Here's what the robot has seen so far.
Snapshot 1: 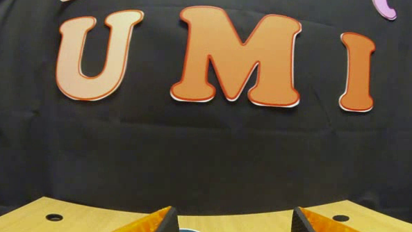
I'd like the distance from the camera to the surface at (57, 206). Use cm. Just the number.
57.2
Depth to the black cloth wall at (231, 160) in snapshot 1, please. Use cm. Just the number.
63.4
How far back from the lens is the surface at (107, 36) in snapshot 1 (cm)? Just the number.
60.8
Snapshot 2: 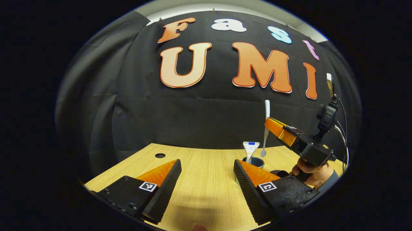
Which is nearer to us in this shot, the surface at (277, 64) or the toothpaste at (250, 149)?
toothpaste at (250, 149)
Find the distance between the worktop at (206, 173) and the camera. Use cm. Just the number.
37.0
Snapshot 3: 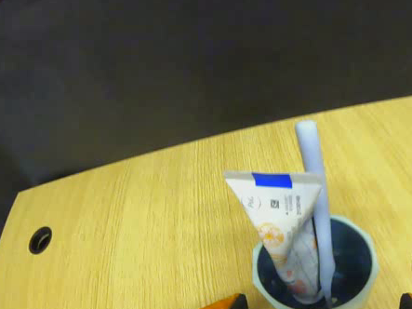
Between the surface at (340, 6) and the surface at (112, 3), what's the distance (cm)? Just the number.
28.8
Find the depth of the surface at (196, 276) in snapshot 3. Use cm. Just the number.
33.1
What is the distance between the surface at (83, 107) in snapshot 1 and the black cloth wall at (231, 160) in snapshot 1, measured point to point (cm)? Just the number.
49.0
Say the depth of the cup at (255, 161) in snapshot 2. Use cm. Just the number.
32.3
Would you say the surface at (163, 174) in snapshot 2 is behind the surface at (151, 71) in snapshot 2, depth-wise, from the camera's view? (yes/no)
no
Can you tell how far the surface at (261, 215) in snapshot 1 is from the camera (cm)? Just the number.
64.3
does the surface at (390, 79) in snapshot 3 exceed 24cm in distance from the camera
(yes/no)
yes
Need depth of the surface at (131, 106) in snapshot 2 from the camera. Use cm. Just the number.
52.0
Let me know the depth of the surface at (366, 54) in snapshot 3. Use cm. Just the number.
36.0
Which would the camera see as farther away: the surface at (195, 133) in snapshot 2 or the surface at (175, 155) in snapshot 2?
surface at (195, 133) in snapshot 2
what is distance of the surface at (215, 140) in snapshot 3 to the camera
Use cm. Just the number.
49.9
